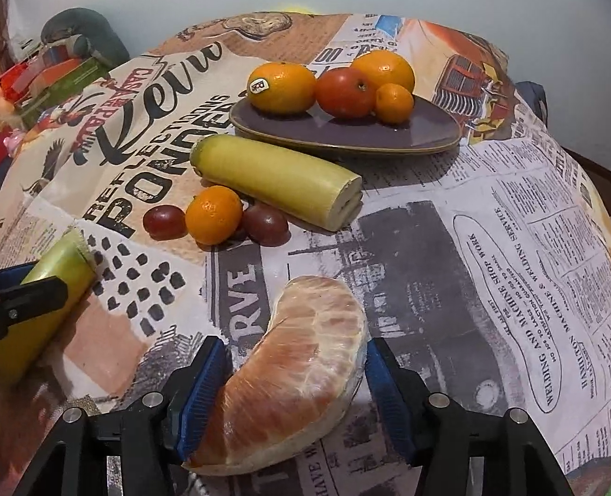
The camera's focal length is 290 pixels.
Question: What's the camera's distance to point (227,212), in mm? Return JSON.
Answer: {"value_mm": 149}

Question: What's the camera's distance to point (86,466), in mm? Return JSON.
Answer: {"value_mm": 38}

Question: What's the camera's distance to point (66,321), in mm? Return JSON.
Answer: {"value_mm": 127}

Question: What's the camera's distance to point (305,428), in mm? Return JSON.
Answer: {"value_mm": 83}

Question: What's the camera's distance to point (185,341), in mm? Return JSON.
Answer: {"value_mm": 122}

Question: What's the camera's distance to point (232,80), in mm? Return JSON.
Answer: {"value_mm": 326}

